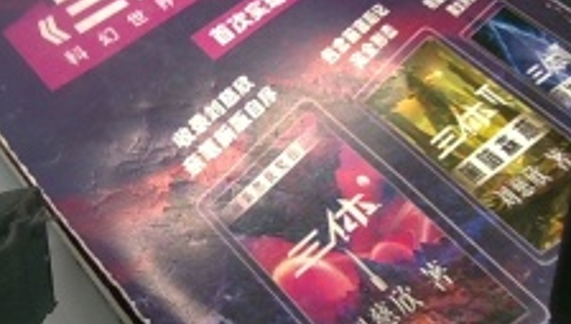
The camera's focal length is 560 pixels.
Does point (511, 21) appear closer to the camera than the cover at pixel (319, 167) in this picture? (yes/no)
no
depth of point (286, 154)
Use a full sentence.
The camera depth at point (286, 154) is 17.0 cm.
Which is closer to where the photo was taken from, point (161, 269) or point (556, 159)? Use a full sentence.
Between point (161, 269) and point (556, 159), the one that comes first in depth is point (161, 269).
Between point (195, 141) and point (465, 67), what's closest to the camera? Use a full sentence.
Of point (195, 141) and point (465, 67), nearest the camera position is point (195, 141).
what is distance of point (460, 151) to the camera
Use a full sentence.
In camera coordinates, point (460, 151) has a depth of 18.3 cm.
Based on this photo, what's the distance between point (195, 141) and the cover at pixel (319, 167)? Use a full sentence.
The estimated distance from the cover at pixel (319, 167) to point (195, 141) is 3.9 cm.
